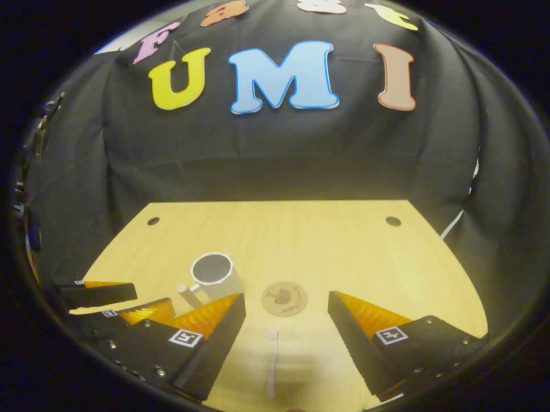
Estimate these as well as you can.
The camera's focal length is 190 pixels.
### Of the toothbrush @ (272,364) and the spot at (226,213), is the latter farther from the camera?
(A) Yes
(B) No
A

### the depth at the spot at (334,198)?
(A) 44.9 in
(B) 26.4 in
B

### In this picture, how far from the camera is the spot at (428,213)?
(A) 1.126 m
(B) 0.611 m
B

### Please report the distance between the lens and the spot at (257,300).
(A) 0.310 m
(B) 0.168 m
A

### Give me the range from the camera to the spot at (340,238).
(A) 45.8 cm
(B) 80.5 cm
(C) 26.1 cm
A

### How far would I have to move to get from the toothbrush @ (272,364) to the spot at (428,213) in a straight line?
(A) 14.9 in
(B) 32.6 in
B

